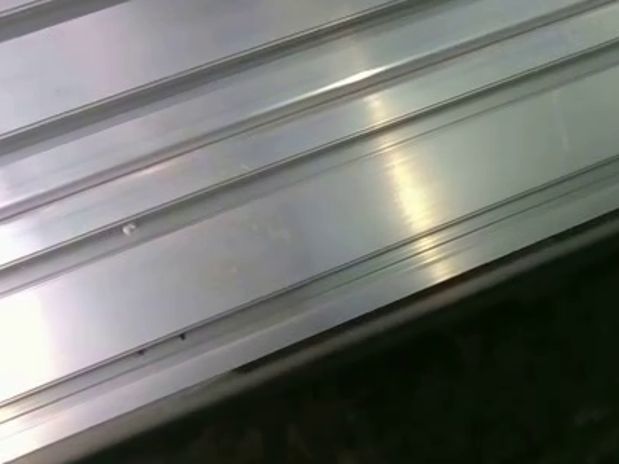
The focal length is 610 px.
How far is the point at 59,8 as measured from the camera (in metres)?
0.211

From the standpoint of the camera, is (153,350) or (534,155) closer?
(153,350)

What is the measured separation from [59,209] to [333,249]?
0.299 feet

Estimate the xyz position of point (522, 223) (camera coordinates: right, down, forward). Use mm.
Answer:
(75, -3, 217)

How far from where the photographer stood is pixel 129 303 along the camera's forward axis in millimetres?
199

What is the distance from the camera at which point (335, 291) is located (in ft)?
0.680

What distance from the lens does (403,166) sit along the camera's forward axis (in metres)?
0.218

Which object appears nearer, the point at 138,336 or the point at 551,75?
the point at 138,336

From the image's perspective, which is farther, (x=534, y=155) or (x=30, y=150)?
(x=534, y=155)

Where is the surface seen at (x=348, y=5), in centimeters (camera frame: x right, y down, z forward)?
(1.4, -8.0, 22.3)

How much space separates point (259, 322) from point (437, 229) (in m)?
0.070

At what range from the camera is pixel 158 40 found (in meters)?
0.213

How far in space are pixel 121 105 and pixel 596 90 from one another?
17.1 centimetres

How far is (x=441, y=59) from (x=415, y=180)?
0.150 feet

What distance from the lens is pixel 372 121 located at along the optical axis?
218 millimetres

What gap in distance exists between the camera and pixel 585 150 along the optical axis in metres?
0.225

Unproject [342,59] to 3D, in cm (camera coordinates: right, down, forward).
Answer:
(1.2, -6.0, 22.1)

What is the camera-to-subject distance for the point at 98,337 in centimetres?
19.6

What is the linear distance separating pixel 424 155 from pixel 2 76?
144 millimetres

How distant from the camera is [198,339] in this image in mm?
201

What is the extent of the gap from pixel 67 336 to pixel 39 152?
0.200ft
